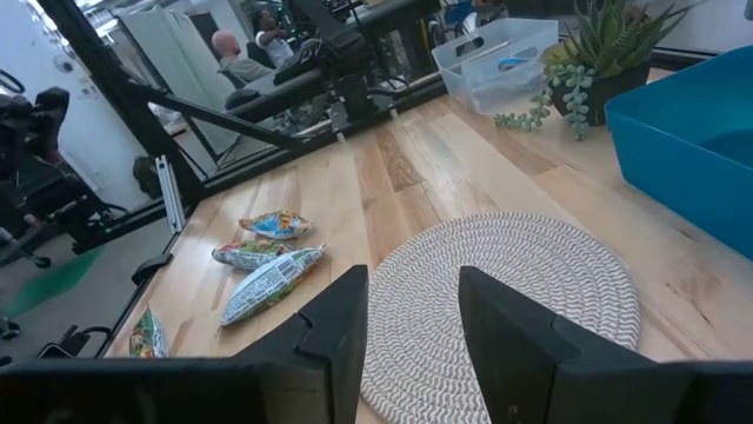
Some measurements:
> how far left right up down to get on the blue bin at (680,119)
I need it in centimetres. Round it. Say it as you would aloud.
right: twenty-five centimetres, up: two centimetres
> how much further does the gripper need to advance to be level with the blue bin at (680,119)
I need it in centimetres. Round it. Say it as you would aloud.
twenty-three centimetres
